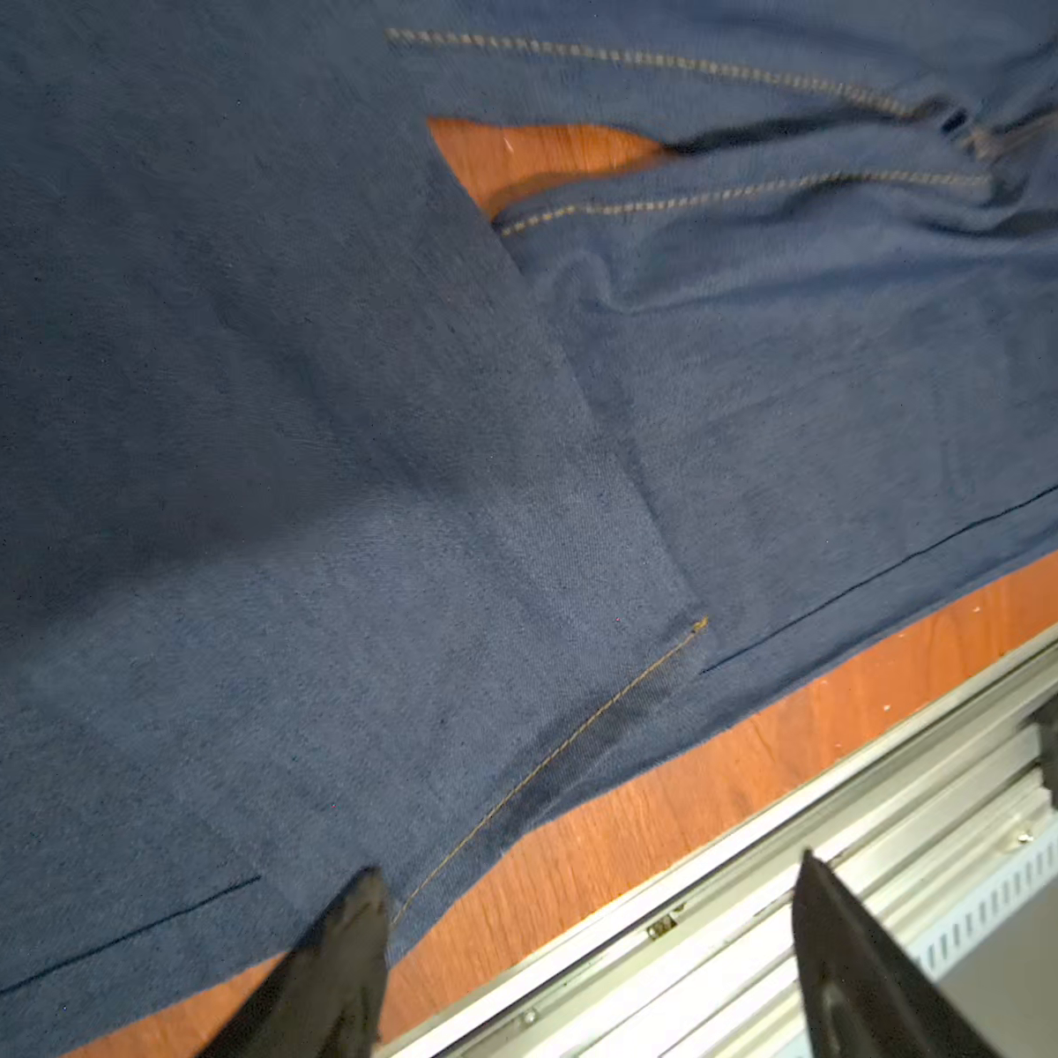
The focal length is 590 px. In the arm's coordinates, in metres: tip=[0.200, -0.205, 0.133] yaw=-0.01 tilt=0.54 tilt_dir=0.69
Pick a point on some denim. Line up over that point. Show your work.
Denim: pixel (306, 512)
Going straight down, the gripper lands at: (444, 662)
Gap right in the image ≈ -0.038 m
Gap up in the image ≈ 0.049 m
Image right, in the arm's axes = (cos(yaw), sin(yaw)) = (cos(-0.01), sin(-0.01)) = (1.000, -0.010)
Image up, in the arm's axes = (-sin(yaw), cos(yaw)) = (0.010, 1.000)
Move = gap right × image right + gap up × image up = -0.038 × (1.000, -0.010) + 0.049 × (0.010, 1.000) = (-0.038, 0.049) m
New position = tip + move = (0.200, -0.205) + (-0.038, 0.049) = (0.162, -0.156) m
Distance to move = √((-0.038)² + 0.049²) = 0.062 m
Lined up already (within 0.02 m)? 0.062 ≥ 0.02, so no
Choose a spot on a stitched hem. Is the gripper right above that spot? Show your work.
Stitched hem: pixel (429, 38)
Going straight down, the gripper lands at: (444, 662)
Gap right in the image ≈ 0.000 m
Gap up in the image ≈ 0.174 m
Image right, in the arm's axes = (cos(yaw), sin(yaw)) = (cos(-0.01), sin(-0.01)) = (1.000, -0.010)
Image up, in the arm's axes = (-sin(yaw), cos(yaw)) = (0.010, 1.000)
Move = gap right × image right + gap up × image up = 0.000 × (1.000, -0.010) + 0.174 × (0.010, 1.000) = (0.002, 0.174) m
New position = tip + move = (0.200, -0.205) + (0.002, 0.174) = (0.202, -0.031) m
Distance to move = √(0.002² + 0.174²) = 0.174 m
Lined up (within 0.02 m)? 0.174 ≥ 0.02, so no
